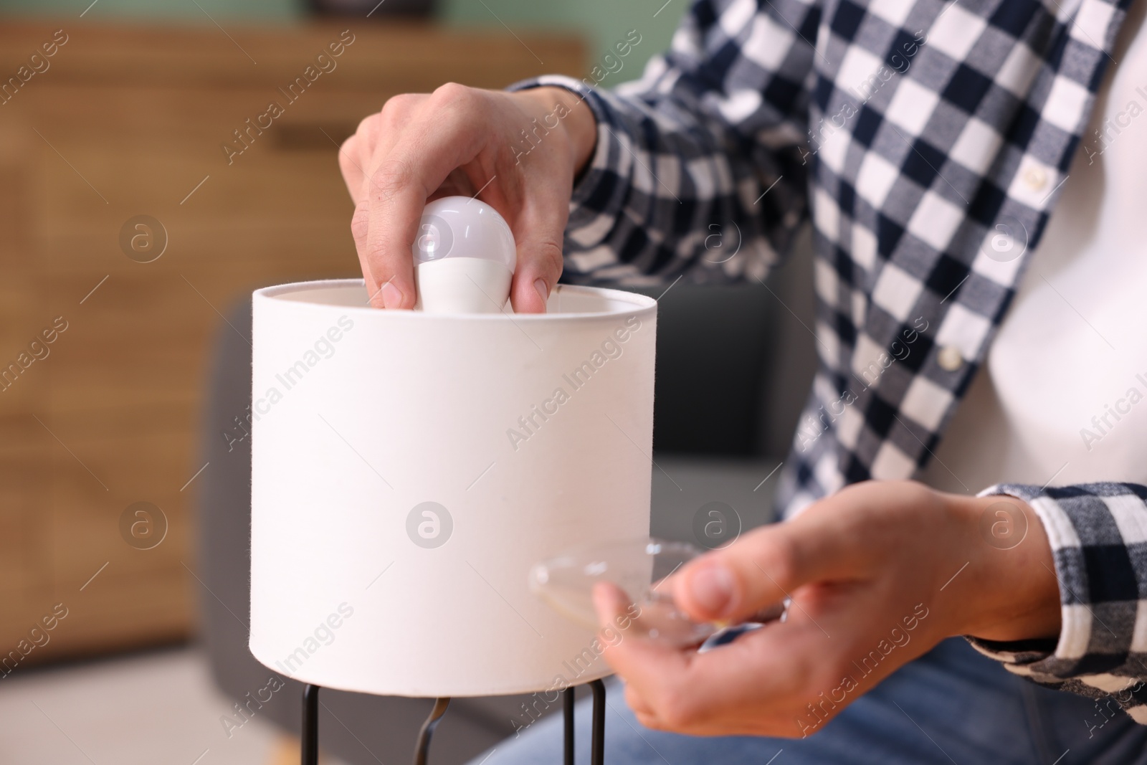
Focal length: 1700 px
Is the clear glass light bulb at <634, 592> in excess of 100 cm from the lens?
no
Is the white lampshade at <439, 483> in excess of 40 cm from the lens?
yes
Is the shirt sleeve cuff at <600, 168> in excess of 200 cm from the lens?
no
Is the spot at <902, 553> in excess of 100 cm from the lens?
no
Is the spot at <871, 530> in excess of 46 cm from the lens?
yes
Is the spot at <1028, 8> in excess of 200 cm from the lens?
no
